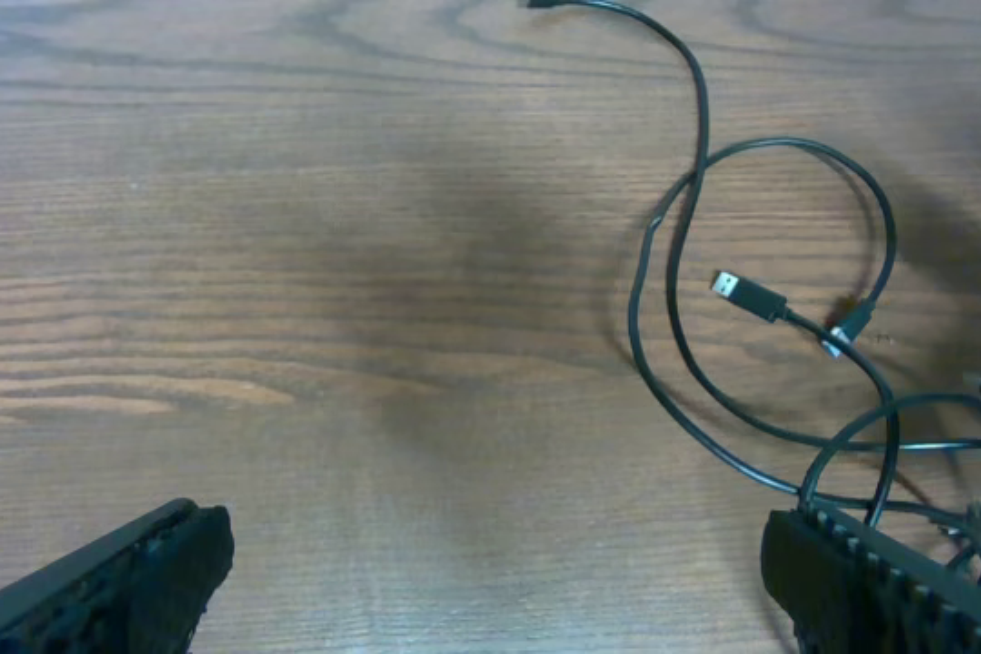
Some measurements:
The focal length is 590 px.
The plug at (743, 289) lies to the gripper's right.
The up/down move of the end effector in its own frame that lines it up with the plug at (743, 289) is 0.055 meters down.
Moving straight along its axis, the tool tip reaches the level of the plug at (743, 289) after 0.238 meters.
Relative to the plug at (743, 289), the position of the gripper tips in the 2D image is lower.
